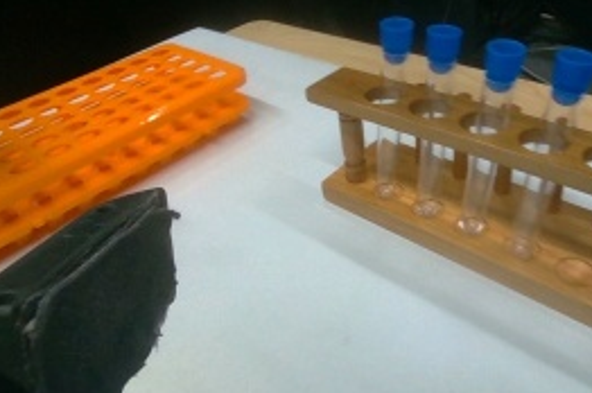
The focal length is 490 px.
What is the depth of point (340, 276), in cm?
28.2
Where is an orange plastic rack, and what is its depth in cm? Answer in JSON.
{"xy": [44, 156], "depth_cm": 32.5}
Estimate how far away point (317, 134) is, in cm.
40.8
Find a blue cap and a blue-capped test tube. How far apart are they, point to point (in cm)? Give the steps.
Blue cap: pixel (575, 62), depth ≈ 19.4 cm
Blue-capped test tube: pixel (507, 50), depth ≈ 21.5 cm
Offset across the image ≈ 2.3 cm
Depth offset = 21.5 - 19.4 = 2.1 cm
Distance = √(offset across the image² + depth offset²) = √(2.3² + 2.1²) = 3.1 cm
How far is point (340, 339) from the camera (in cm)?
24.8
